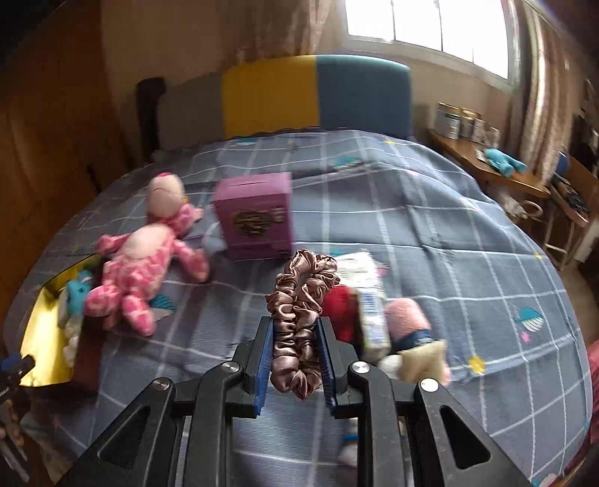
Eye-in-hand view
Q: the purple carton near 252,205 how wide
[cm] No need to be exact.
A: Just about 10 cm.
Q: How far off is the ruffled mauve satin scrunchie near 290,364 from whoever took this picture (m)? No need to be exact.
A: 0.10 m.
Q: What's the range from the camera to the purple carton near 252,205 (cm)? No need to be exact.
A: Its depth is about 28 cm.
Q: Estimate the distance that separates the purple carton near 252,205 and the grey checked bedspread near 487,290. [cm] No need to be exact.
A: They're about 38 cm apart.
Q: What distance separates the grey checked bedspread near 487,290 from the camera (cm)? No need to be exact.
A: 27 cm or so.
